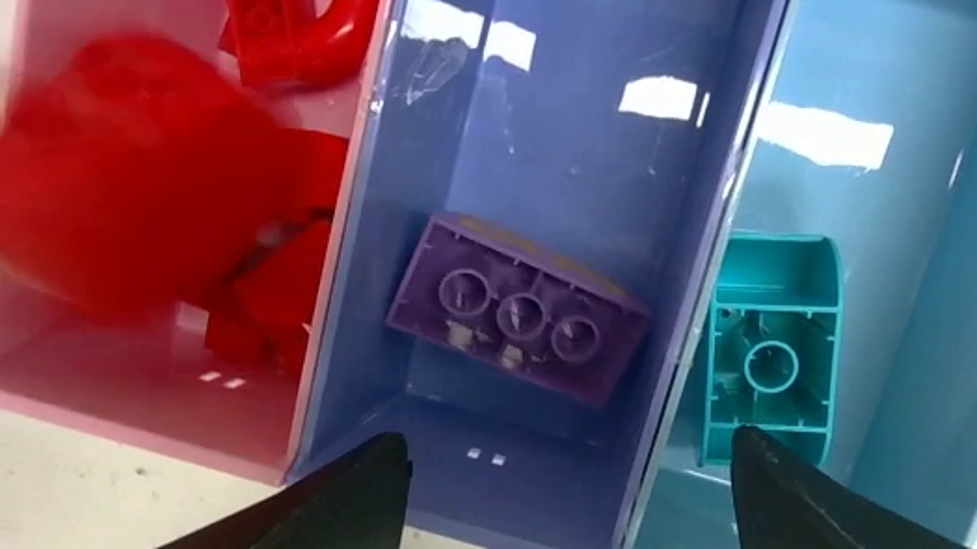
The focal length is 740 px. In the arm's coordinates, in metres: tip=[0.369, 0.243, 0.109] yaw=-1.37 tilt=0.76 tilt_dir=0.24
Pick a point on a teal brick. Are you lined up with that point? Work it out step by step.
Teal brick: pixel (775, 354)
Spot straight below the gripper: (584, 396)
Error right in the image ≈ 0.048 m
Error up in the image ≈ 0.014 m
Image right, in the arm's axes = (cos(yaw), sin(yaw)) = (cos(-1.37), sin(-1.37)) = (0.199, -0.980)
Image up, in the arm's axes = (-sin(yaw), cos(yaw)) = (0.980, 0.199)
Move = error right · image right + error up · image up = 0.048 · (0.199, -0.980) + 0.014 · (0.980, 0.199) = (0.023, -0.044) m
Target = tip + move = (0.369, 0.243) + (0.023, -0.044) = (0.392, 0.199) m
Distance to move = √(0.023² + (-0.044)²) = 0.050 m
Lined up (within 0.02 m)? 0.050 ≥ 0.02, so no
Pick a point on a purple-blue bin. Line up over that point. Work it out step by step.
Purple-blue bin: pixel (555, 121)
Spot straight below the gripper: (584, 396)
Error right in the image ≈ -0.009 m
Error up in the image ≈ 0.077 m
Image right, in the arm's axes = (cos(yaw), sin(yaw)) = (cos(-1.37), sin(-1.37)) = (0.199, -0.980)
Image up, in the arm's axes = (-sin(yaw), cos(yaw)) = (0.980, 0.199)
Move = error right · image right + error up · image up = -0.009 · (0.199, -0.980) + 0.077 · (0.980, 0.199) = (0.074, 0.024) m
Target = tip + move = (0.369, 0.243) + (0.074, 0.024) = (0.443, 0.267) m
Distance to move = √(0.074² + 0.024²) = 0.078 m
Lined up before the move (within 0.02 m)? 0.078 ≥ 0.02, so no
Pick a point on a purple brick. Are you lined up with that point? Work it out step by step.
Purple brick: pixel (518, 311)
Spot straight below the gripper: (584, 396)
Error right in the image ≈ -0.017 m
Error up in the image ≈ 0.024 m
Image right, in the arm's axes = (cos(yaw), sin(yaw)) = (cos(-1.37), sin(-1.37)) = (0.199, -0.980)
Image up, in the arm's axes = (-sin(yaw), cos(yaw)) = (0.980, 0.199)
Move = error right · image right + error up · image up = -0.017 · (0.199, -0.980) + 0.024 · (0.980, 0.199) = (0.020, 0.021) m
Target = tip + move = (0.369, 0.243) + (0.020, 0.021) = (0.389, 0.264) m
Distance to move = √(0.020² + 0.021²) = 0.029 m
Lined up (within 0.02 m)? 0.029 ≥ 0.02, so no
